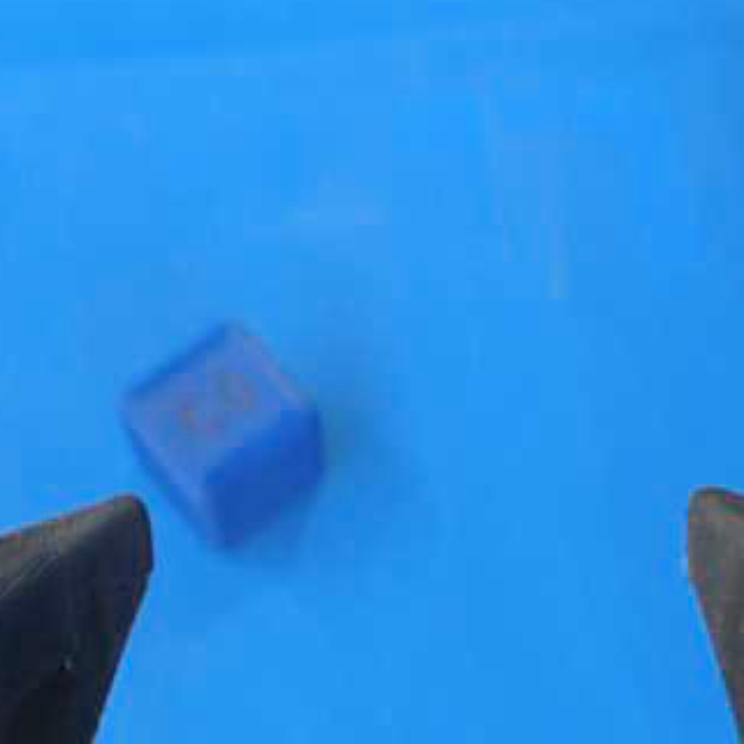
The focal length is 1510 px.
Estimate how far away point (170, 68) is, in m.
0.48
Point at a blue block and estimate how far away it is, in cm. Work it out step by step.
Pixel: (221, 422)
Edge pixels: (174, 362), (284, 503)
Size in pixels = √((284 − 174)² + (503 − 362)²) = 179 px
Physical size ≈ 4.9 cm
Distance = focal length × physical size ÷ size in pixels = 1510 × 4.9 ÷ 179 = 41.3 cm
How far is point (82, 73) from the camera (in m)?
0.47
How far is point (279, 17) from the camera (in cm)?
48.5
